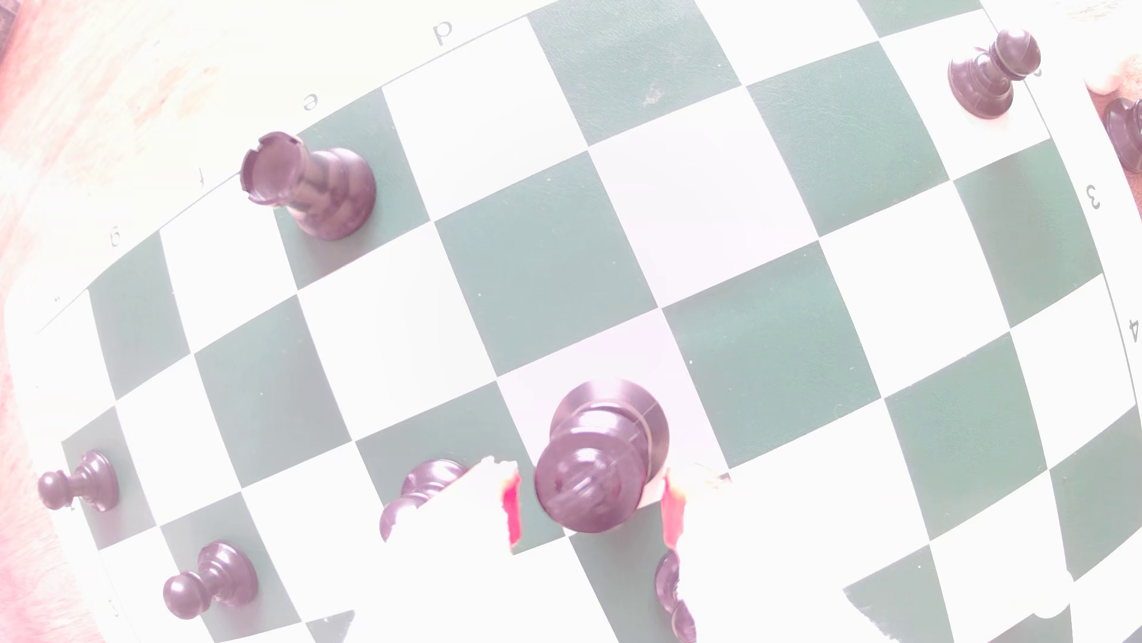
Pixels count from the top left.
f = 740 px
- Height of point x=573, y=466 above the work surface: 42mm
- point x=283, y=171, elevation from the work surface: 33mm
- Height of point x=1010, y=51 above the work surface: 27mm
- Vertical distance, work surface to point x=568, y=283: 0mm
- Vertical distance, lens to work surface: 154mm
